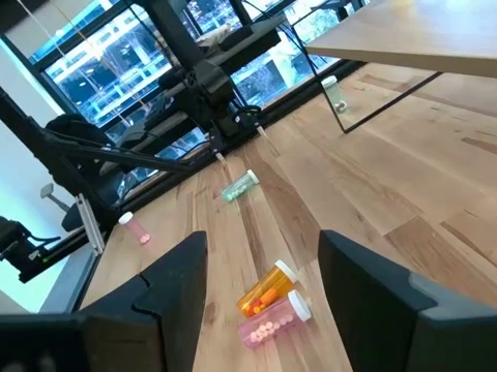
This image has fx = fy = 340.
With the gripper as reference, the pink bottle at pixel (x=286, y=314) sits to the right.
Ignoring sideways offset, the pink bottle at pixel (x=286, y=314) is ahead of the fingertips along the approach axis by 14.8 centimetres.
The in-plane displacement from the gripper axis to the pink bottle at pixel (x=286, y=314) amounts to 3.4 centimetres right and 16.1 centimetres down.
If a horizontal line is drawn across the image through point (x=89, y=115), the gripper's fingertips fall below it.
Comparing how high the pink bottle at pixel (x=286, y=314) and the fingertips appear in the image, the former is lower.
